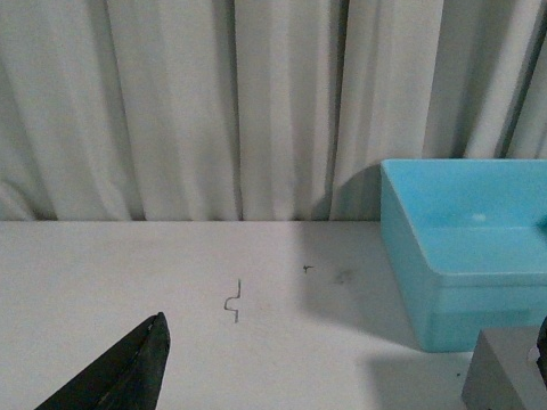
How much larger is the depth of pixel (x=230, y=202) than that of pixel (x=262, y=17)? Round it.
6 in
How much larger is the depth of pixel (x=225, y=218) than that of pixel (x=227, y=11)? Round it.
6 in
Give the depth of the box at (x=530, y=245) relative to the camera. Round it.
22 in
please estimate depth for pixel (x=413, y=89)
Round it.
21 in
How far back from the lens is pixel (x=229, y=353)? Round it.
17 in
